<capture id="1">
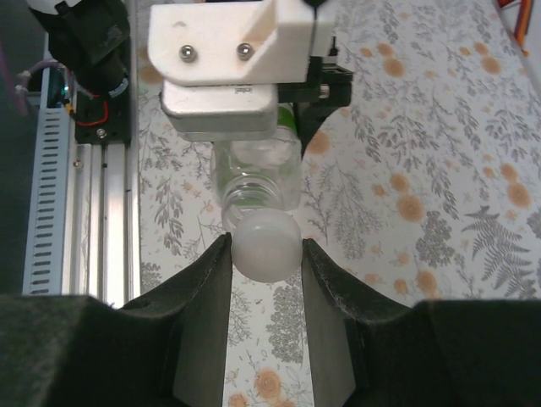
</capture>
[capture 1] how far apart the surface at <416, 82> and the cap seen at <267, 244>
It's about 557 millimetres.
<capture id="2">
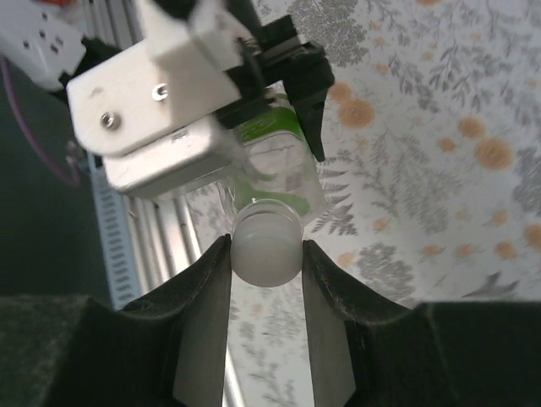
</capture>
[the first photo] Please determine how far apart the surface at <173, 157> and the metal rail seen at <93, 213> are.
About 125 millimetres apart.
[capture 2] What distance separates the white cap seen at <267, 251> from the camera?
137 millimetres or so.
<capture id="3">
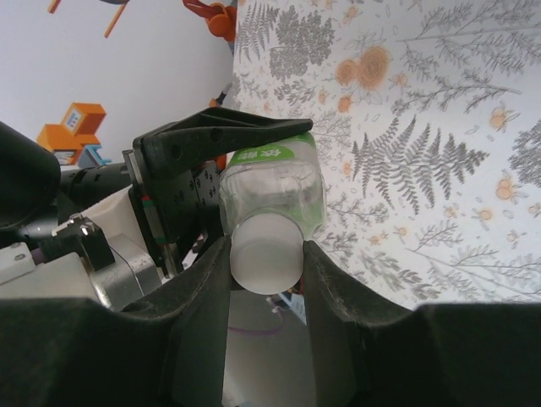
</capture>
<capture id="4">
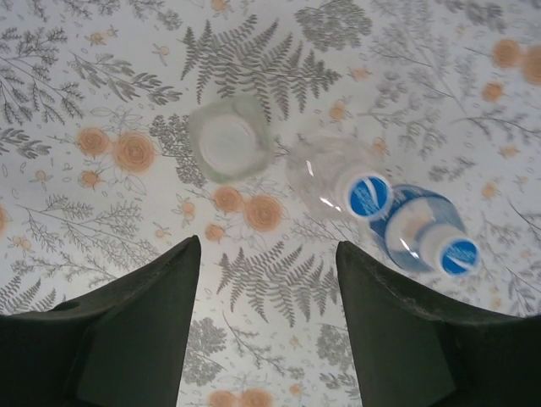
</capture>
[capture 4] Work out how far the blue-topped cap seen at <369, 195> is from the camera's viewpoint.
The blue-topped cap seen at <369, 195> sits about 195 millimetres away.
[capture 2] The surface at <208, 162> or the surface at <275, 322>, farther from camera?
Looks like the surface at <275, 322>.
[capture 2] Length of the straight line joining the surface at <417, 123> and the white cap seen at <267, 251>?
Straight line: 367 millimetres.
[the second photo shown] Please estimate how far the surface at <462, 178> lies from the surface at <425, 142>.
63 millimetres
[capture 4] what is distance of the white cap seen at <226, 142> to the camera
It's about 342 millimetres away.
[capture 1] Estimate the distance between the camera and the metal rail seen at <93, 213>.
About 420 millimetres.
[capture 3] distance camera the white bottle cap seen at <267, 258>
It's 138 millimetres away.
